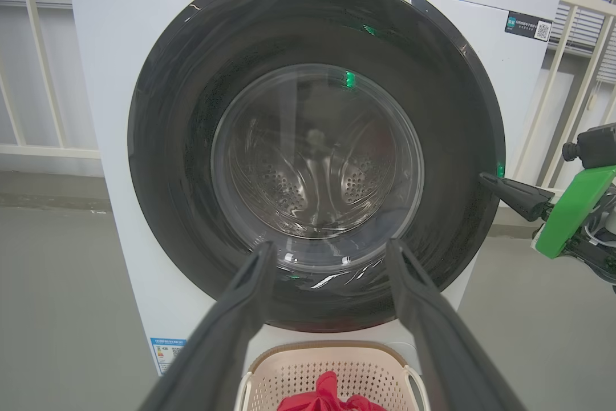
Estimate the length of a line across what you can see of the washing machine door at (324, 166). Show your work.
Real span ≈ 46.6 cm
Endpoints: (129, 166), (501, 166)
Span in the image = 501 − 129 = 372 px
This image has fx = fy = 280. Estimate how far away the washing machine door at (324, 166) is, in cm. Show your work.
Distance from the camera = focal length × real span ÷ span in the image = 280 × 46.6 ÷ 372 = 35.1 cm
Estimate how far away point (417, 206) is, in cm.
41.4
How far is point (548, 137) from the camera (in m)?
1.421
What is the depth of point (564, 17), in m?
1.160
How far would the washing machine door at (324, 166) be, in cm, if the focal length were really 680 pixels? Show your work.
Distance from the camera = focal length × real span ÷ span in the image = 680 × 46.6 ÷ 372 = 85.2 cm
